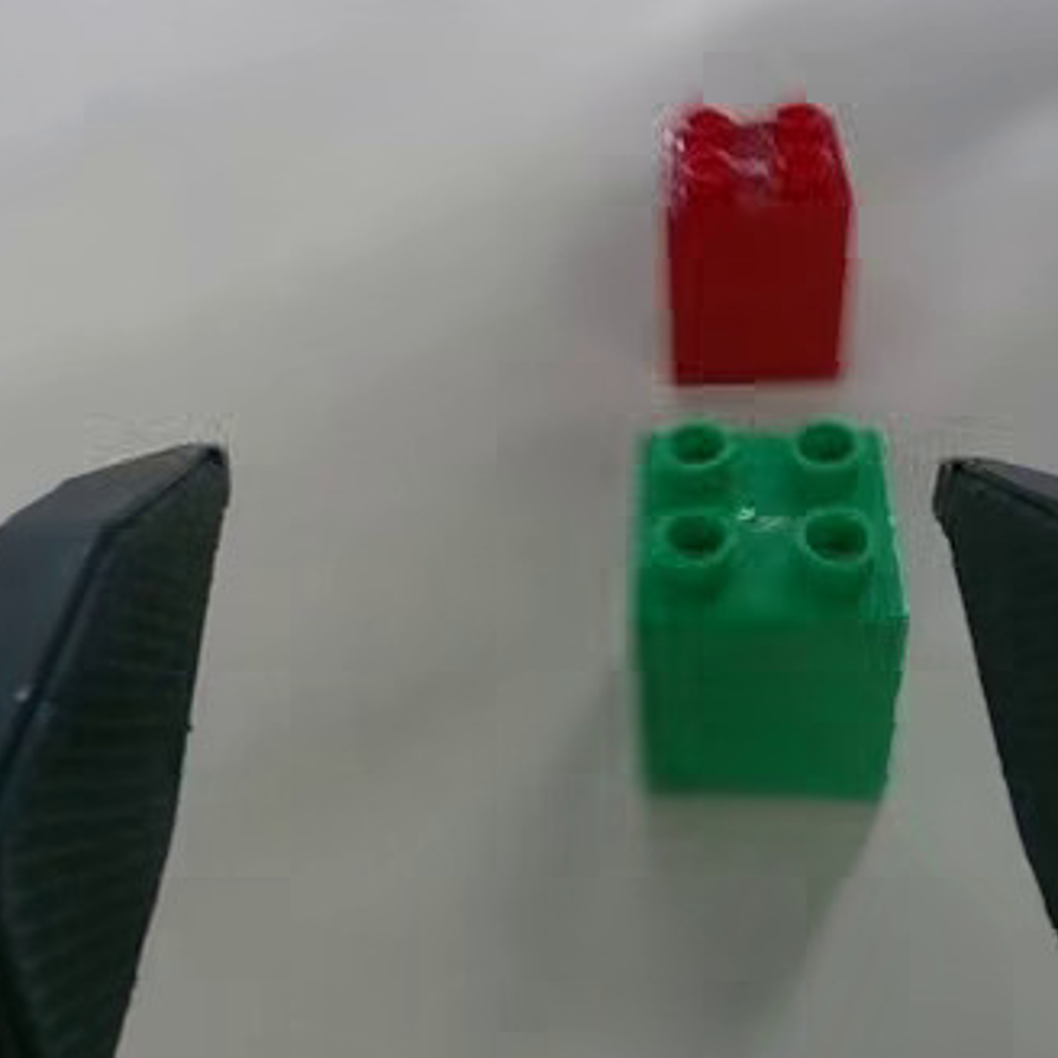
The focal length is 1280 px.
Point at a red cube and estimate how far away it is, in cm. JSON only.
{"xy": [759, 246], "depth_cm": 22.6}
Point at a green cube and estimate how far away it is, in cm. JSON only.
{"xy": [772, 608], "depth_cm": 15.2}
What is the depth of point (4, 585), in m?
0.07
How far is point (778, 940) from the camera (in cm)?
15.4
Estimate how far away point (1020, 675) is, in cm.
9.0
